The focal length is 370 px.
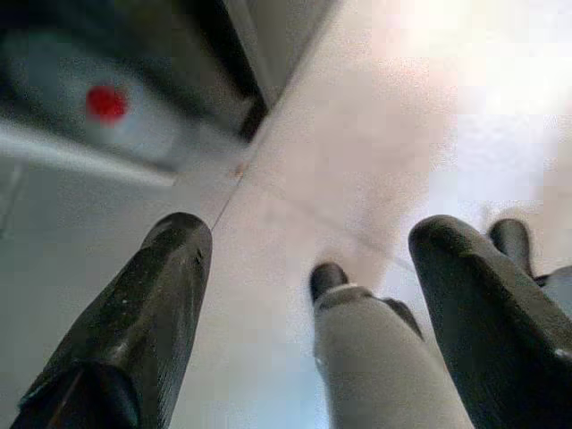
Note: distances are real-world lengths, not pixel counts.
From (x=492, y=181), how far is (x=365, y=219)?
0.219 metres

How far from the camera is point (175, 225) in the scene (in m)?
0.088

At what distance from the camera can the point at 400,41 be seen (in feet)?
2.064

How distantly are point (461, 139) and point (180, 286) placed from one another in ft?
2.105

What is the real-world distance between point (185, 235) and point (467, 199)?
619 millimetres

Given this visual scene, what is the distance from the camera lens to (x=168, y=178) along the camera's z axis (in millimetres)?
645

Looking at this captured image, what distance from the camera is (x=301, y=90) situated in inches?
25.04

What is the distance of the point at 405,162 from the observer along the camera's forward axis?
62.1cm

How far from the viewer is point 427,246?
93 mm

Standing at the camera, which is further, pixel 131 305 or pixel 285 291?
pixel 285 291

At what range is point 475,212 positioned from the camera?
0.610m

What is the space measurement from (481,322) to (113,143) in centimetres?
49.9

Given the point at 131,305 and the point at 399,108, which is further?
the point at 399,108

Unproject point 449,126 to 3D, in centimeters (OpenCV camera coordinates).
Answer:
(27.2, -14.8, 61.7)

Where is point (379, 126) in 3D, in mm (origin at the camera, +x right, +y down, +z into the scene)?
(155, -150, 627)

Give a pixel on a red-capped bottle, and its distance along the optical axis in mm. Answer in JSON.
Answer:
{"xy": [108, 112], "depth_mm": 446}

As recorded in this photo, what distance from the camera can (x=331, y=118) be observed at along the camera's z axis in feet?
2.080
